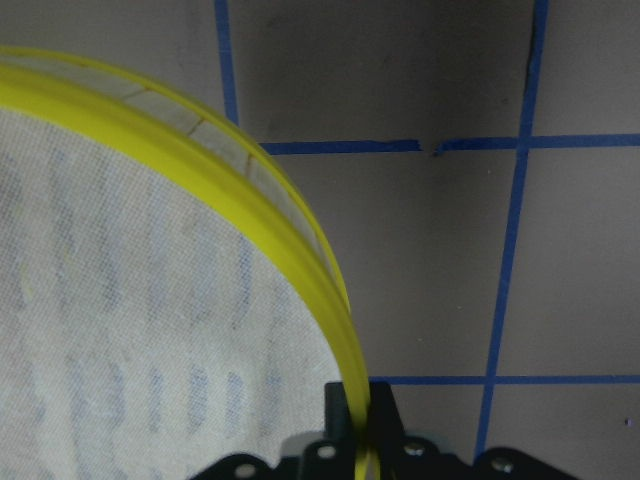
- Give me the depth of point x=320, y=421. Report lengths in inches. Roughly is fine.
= 7
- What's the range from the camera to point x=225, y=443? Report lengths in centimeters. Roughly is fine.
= 20
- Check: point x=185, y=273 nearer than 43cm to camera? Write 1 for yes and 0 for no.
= 1
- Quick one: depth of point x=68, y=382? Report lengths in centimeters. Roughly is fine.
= 20
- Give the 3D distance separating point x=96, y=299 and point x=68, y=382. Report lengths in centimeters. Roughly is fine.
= 5
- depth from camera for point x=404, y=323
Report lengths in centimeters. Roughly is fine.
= 44
